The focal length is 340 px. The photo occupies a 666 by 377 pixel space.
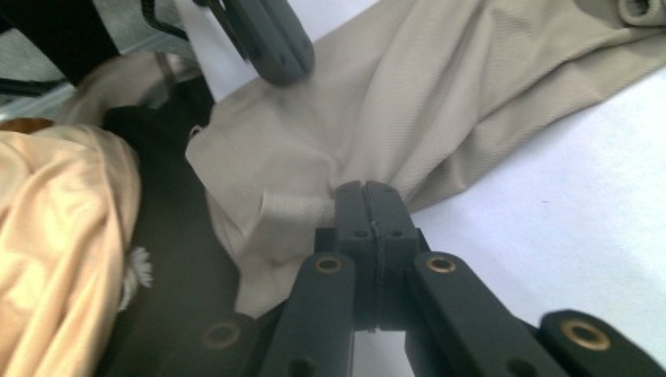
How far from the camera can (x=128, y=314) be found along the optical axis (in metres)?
0.187

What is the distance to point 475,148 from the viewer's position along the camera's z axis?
0.139 meters

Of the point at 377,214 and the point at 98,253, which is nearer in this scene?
the point at 377,214

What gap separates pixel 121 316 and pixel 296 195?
0.451 feet

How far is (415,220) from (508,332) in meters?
0.085

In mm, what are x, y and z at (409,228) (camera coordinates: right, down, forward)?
(18, 10, 80)

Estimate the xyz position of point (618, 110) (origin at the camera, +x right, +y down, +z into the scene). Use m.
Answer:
(0.126, -0.034, 0.150)

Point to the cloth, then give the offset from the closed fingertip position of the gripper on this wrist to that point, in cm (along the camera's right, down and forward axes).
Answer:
(440, 95), offset (3.6, -4.5, 2.9)

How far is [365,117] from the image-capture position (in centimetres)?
13.8

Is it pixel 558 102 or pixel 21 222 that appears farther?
pixel 21 222

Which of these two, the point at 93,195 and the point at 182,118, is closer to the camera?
the point at 93,195

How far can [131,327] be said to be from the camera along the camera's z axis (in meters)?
0.184

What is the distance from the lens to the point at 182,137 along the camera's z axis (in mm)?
286

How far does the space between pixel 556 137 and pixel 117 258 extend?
0.765ft

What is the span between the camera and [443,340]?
0.182 ft

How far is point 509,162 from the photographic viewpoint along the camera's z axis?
14.3 centimetres

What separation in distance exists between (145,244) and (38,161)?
0.119m

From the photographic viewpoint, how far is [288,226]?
11.6 cm
